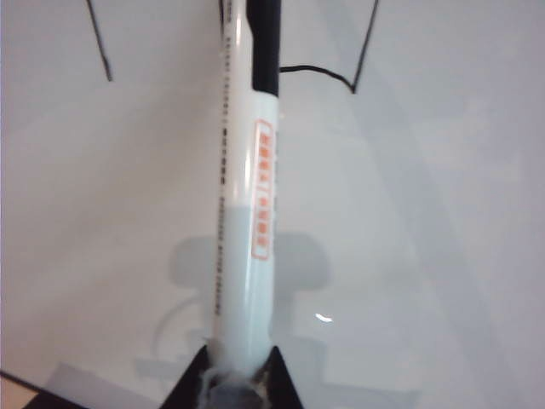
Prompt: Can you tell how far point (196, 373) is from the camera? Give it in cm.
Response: 8.3 centimetres

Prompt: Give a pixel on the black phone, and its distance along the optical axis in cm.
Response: I'd need a view that shows the black phone, and this one doesn't.

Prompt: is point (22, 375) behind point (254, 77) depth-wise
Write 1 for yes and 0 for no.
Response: 1

